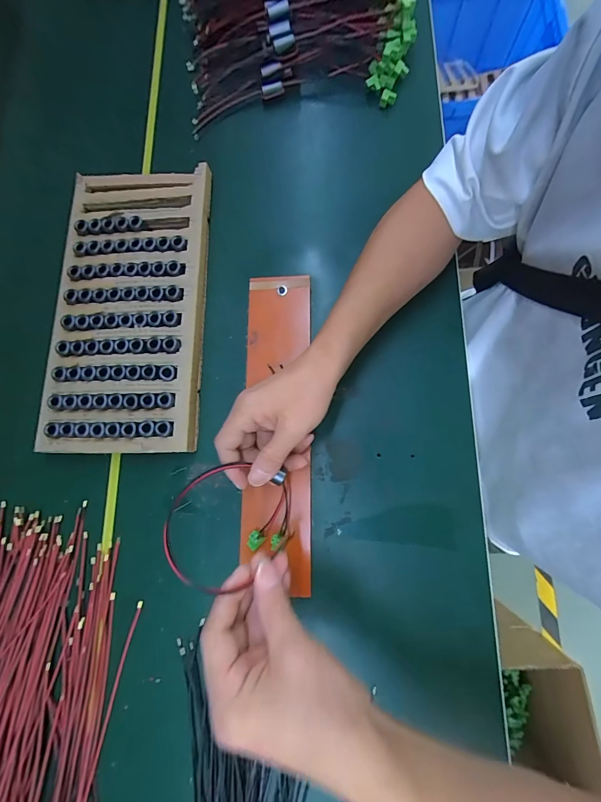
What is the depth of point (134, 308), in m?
0.39
